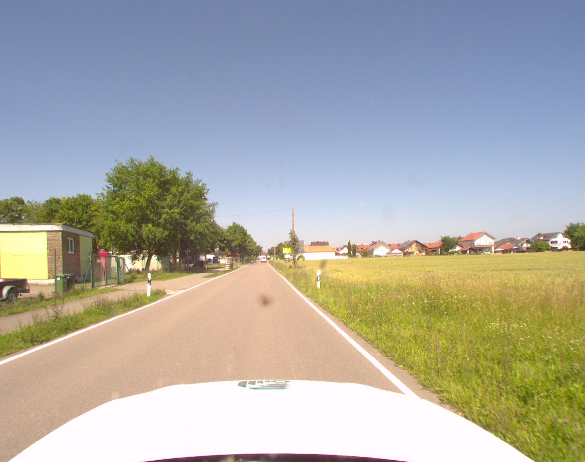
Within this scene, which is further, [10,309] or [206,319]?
[10,309]

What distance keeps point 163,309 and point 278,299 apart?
14.2ft

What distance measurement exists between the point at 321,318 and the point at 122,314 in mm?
5802

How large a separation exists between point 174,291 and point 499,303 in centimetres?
1400

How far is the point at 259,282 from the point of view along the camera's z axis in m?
21.2

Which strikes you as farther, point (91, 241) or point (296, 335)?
point (91, 241)

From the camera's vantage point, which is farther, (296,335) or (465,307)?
(465,307)

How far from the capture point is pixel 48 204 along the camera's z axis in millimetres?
57618

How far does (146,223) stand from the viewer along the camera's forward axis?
114 feet

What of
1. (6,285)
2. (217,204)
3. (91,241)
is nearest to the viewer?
(6,285)

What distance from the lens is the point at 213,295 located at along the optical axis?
1351cm

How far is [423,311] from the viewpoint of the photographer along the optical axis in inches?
310

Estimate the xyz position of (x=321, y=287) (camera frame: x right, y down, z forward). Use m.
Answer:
(1.00, 2.08, 11.91)

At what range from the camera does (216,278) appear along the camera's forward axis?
996 inches

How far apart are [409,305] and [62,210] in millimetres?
64595

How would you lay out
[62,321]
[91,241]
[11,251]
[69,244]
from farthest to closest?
[91,241], [69,244], [11,251], [62,321]

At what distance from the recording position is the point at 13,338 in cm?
557

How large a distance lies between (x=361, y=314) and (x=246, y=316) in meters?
3.01

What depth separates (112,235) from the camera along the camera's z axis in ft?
114

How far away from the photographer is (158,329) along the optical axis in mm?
6776

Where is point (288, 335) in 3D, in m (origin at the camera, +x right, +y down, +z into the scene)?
(-0.10, 2.09, 6.37)

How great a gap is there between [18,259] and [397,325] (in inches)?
886

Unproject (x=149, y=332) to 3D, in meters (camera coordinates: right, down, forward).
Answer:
(-3.07, 2.13, 6.42)
